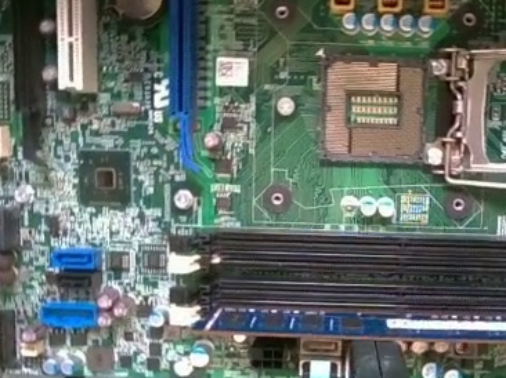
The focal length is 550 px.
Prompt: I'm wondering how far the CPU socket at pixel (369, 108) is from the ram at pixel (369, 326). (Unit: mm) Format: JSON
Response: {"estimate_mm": 87}

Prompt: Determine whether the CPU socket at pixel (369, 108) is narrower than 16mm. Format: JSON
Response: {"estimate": false}

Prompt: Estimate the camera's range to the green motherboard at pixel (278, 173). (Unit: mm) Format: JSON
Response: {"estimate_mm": 226}

